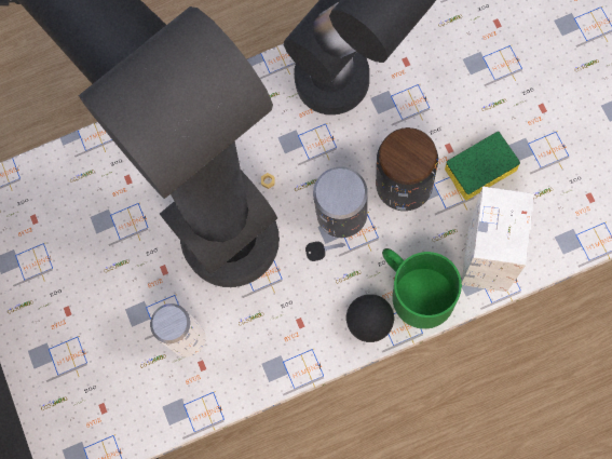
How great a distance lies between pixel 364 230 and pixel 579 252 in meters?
0.31

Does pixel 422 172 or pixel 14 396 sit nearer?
pixel 422 172

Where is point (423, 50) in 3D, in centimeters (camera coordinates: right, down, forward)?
(17.8, -27.2, 148.8)

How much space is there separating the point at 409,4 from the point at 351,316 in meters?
0.44

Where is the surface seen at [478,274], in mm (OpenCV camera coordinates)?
(231, 61, 1313)

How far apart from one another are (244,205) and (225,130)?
40.8 centimetres

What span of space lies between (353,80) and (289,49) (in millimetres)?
142

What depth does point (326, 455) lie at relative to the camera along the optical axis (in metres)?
2.23

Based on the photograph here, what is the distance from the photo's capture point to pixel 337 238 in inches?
55.87

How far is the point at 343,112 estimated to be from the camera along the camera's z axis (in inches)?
57.62

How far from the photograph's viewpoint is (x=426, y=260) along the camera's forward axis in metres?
1.35

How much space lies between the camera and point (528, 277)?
54.64 inches

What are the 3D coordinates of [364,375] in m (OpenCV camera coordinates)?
(0.136, 0.339, 2.277)

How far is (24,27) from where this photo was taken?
256.4cm

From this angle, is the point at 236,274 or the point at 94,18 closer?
the point at 94,18

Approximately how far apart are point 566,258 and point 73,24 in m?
0.82

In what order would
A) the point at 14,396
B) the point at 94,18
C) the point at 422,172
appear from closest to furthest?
the point at 94,18 < the point at 422,172 < the point at 14,396

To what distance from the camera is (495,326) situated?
2288 millimetres

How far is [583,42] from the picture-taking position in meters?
1.48

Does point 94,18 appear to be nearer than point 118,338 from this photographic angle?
Yes

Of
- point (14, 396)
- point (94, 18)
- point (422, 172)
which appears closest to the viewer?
point (94, 18)

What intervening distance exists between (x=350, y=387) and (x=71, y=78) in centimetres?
106.4

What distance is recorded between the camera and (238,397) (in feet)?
4.49
